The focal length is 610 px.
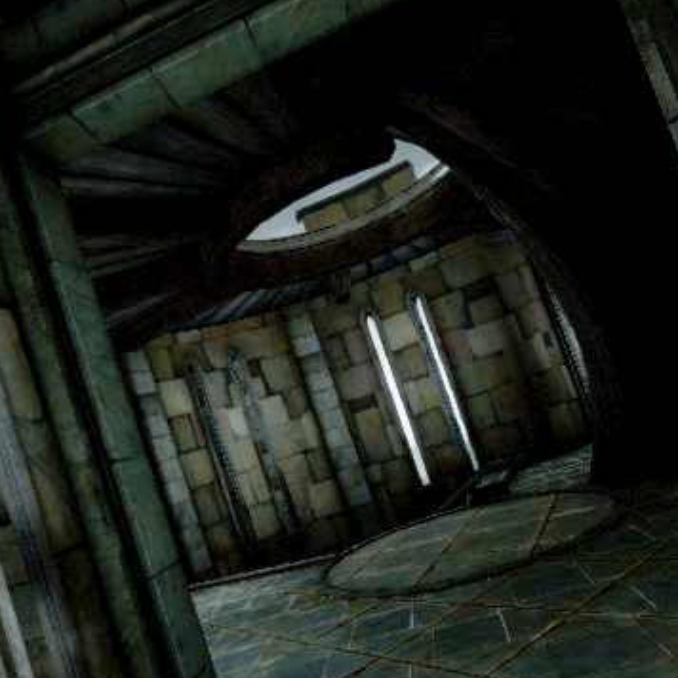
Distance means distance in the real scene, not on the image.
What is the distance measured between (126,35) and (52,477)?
2152 mm

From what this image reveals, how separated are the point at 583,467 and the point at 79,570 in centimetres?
818

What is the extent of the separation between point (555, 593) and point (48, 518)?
364cm

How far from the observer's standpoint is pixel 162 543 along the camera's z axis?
3.10 meters

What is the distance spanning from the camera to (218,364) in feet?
35.8

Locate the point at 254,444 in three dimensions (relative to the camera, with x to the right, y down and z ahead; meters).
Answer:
(-1.57, 1.96, 10.78)

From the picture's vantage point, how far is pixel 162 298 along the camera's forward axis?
8453mm

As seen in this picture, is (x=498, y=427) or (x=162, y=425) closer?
(x=162, y=425)

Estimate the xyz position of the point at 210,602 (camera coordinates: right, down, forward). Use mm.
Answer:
(-1688, 3471, 7463)

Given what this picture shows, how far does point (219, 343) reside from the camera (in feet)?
36.4

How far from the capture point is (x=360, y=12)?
3403 mm

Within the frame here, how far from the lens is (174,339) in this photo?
1050 centimetres

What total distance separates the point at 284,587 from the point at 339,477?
4.16m

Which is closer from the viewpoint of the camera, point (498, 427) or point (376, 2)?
point (376, 2)

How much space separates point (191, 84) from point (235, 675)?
13.9ft

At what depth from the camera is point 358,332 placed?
38.8 ft

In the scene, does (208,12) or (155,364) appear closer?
(208,12)

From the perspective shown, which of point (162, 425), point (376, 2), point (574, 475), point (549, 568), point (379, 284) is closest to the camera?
point (376, 2)

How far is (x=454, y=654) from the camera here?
12.7 ft

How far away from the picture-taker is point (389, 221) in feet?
29.8

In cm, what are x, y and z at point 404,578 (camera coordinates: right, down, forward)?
(64, 243, 601)

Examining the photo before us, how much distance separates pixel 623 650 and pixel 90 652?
2.80 meters

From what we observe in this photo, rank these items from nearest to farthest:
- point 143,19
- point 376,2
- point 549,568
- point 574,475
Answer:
1. point 143,19
2. point 376,2
3. point 549,568
4. point 574,475
